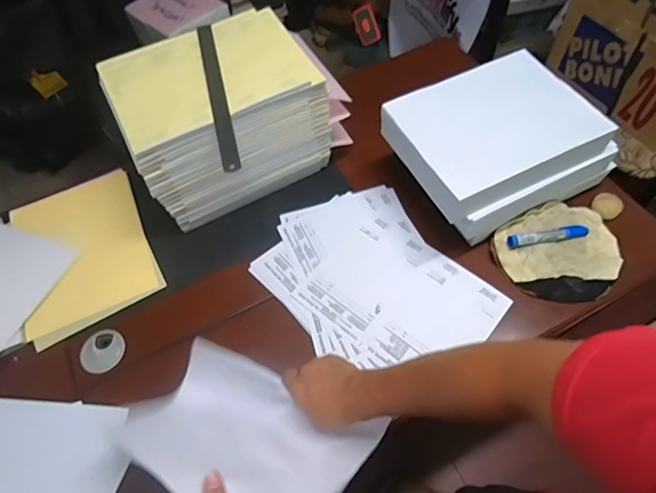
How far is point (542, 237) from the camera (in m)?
0.709
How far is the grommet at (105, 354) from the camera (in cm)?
69.4
